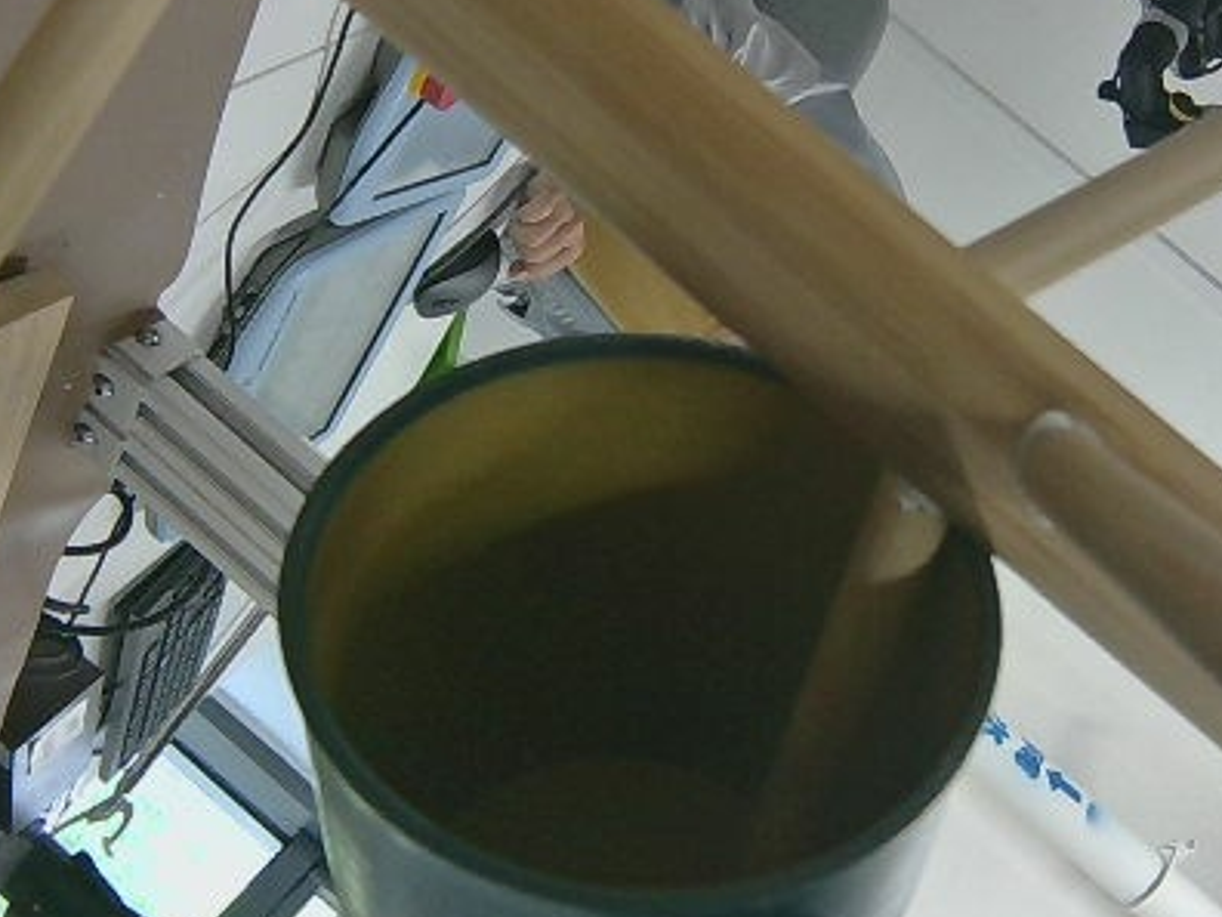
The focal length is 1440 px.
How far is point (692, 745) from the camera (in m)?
0.227
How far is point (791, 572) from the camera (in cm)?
20.1
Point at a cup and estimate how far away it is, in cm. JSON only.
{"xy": [560, 575], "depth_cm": 20.7}
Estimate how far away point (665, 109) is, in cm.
16.2
